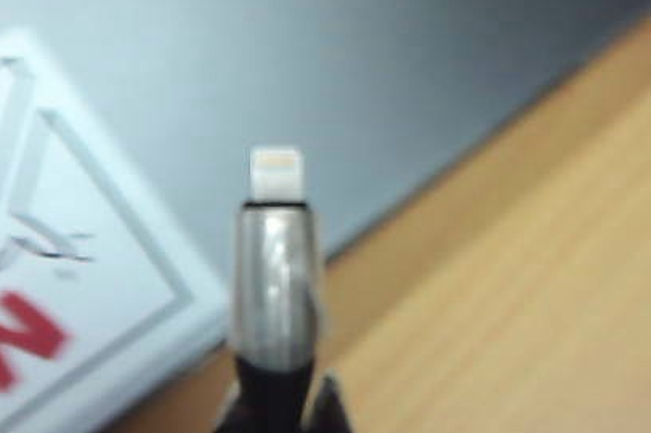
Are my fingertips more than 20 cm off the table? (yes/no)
No
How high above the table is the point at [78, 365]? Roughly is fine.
2 cm
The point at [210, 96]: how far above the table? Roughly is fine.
2 cm
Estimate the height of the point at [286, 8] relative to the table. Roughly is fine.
2 cm
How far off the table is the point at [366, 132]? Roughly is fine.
2 cm
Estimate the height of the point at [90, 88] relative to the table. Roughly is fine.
2 cm
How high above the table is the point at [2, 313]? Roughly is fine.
2 cm
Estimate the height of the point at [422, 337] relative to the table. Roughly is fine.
0 cm
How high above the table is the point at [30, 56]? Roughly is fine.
2 cm
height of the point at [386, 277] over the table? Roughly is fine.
0 cm
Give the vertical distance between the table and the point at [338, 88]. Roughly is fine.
2 cm
